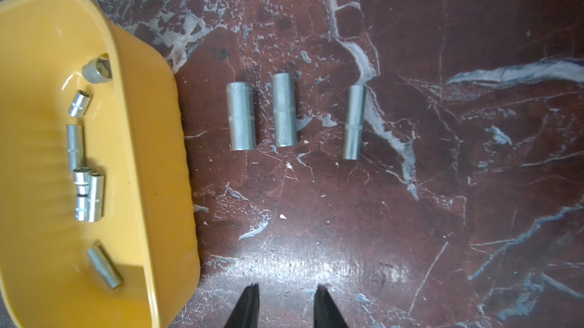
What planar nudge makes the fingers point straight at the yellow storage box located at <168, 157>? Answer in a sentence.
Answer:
The alignment correction needed for the yellow storage box located at <168, 157> in the gripper's own frame is 9.1 cm left and 2.4 cm up.
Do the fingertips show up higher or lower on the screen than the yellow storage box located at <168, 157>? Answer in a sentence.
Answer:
In the photo, the fingertips appear lower than the yellow storage box located at <168, 157>.
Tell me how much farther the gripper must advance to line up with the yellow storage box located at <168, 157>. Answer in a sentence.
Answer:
Counting only the direction the gripper points, the yellow storage box located at <168, 157> is ahead of the jaw tips by 9.1 cm.
